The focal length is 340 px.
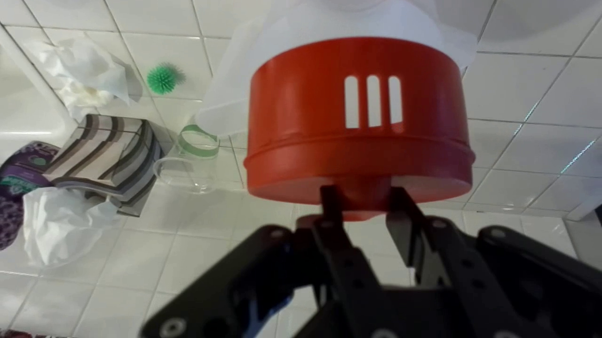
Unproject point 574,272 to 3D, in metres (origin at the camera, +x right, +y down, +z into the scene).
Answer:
(0.078, 0.030, 0.099)

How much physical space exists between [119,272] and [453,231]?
67.4cm

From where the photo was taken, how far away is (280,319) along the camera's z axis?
23.60 inches

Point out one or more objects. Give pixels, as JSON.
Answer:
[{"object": "red lid", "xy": [357, 93]}]

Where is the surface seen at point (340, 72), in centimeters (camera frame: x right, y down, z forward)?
(1.6, -4.0, 14.2)

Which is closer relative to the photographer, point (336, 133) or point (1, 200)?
point (336, 133)

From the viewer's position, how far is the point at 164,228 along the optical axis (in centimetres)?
68.6

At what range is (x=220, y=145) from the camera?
0.613 m

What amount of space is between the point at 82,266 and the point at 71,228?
0.200 meters

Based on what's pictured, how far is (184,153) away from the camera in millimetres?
555

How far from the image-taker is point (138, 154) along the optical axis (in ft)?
1.856

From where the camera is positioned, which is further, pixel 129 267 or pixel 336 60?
pixel 129 267

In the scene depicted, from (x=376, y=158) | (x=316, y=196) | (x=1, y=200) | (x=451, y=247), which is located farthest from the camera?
(x=1, y=200)

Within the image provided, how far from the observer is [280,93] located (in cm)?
15.1

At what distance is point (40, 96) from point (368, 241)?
0.742 metres

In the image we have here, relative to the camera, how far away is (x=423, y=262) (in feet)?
0.411

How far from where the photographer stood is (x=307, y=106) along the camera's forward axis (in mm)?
144

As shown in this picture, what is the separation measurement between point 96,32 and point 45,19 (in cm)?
6.5
